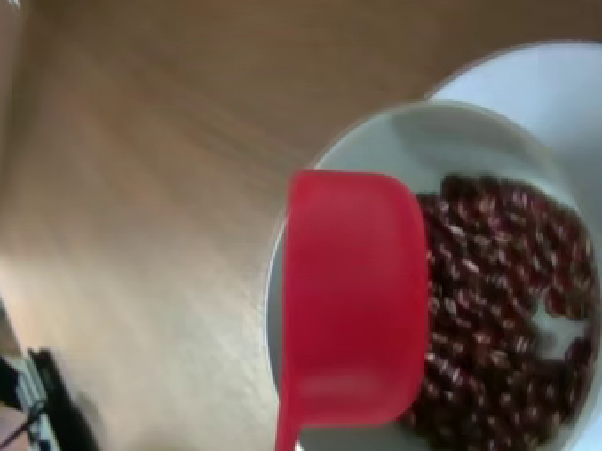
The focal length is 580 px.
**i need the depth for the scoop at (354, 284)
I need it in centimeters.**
around 9.9 cm

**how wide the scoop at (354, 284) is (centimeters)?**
around 2.5 cm

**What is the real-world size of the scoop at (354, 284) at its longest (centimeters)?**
around 4.7 cm

